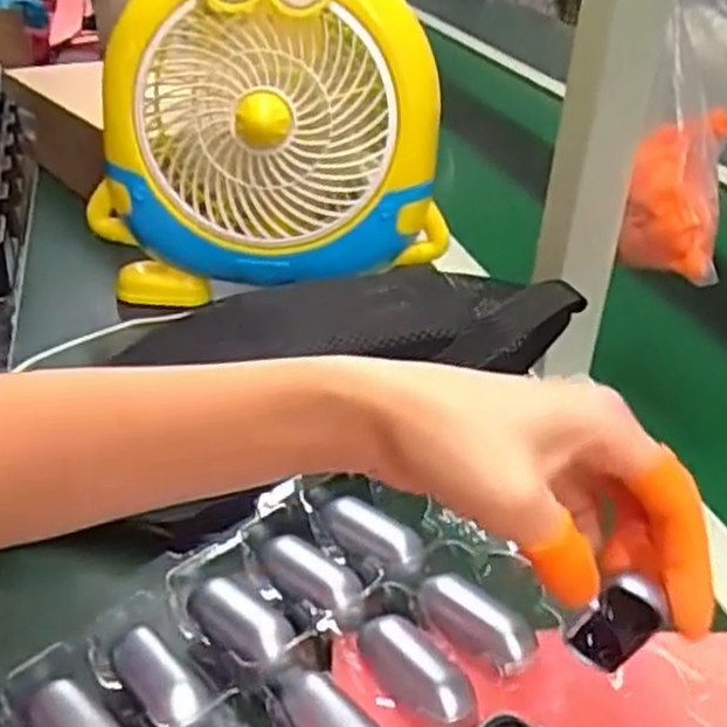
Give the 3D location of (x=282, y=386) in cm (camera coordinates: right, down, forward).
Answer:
(-2.9, 0.8, 30.6)

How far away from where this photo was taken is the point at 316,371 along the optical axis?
303 mm

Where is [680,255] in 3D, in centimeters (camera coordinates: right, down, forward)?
(19.0, -6.5, 51.3)

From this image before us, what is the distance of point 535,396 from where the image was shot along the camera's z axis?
28.9cm

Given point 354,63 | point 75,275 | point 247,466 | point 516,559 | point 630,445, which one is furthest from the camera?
point 75,275

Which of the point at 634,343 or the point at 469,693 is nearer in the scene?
the point at 469,693

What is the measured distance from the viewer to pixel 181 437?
32.2 centimetres

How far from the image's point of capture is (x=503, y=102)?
1.55m

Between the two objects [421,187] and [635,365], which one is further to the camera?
[635,365]

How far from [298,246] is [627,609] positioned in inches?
15.83

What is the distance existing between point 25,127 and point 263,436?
2.534ft

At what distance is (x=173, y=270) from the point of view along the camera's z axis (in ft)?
2.18

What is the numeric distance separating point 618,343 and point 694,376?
0.264 ft

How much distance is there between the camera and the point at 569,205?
548 mm

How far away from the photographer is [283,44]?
0.59 meters

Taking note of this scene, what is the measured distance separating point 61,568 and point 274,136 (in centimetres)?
31.3

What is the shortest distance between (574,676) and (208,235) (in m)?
0.40

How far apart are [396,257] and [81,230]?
1.078ft

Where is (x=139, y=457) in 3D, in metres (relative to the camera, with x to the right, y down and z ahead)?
(-0.084, 0.035, 0.329)

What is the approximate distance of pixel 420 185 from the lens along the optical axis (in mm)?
611

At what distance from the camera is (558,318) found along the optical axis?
0.51 m

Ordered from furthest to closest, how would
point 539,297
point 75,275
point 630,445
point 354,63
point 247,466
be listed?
point 75,275 > point 354,63 > point 539,297 > point 247,466 > point 630,445

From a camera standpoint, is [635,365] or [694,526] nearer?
[694,526]
